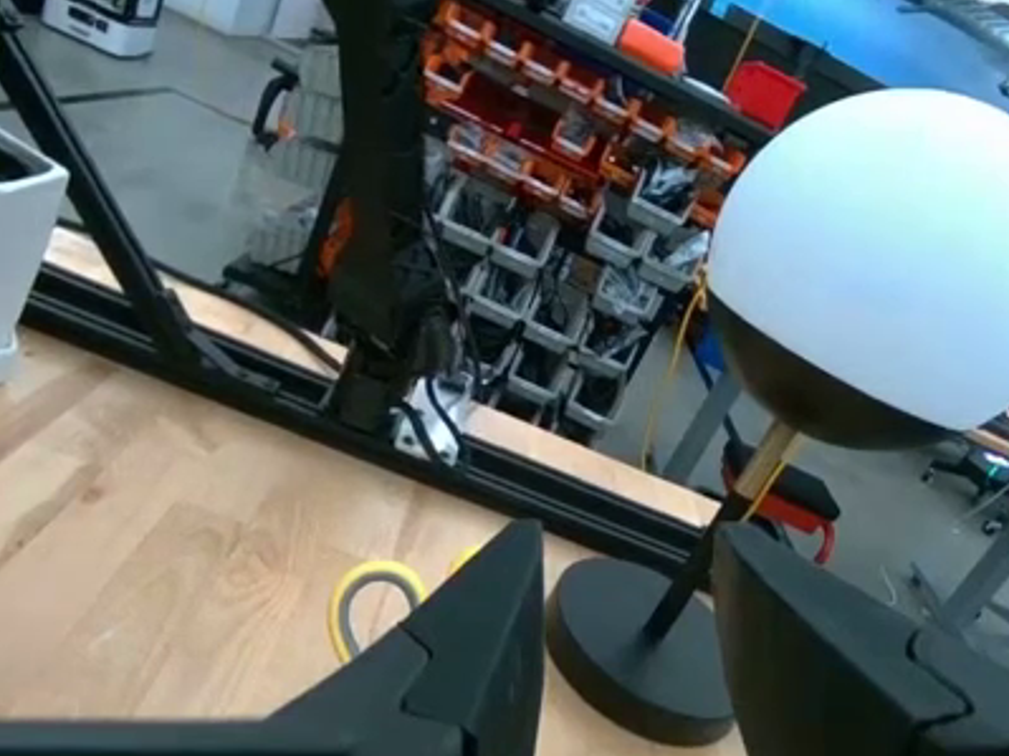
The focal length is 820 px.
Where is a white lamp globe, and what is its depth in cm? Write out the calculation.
Position in the image: (898, 249)
Edge pixels: (865, 94), (934, 439)
Span in the image = sqrt((934 - 865)**2 + (439 - 94)**2) = 352 px
True span ~ 18.3 cm
Distance from the camera = focal length * true span / span in the image = 820 * 18.3 / 352 = 42.6 cm
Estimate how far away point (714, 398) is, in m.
2.679
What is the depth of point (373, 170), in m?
0.507
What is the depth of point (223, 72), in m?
4.899
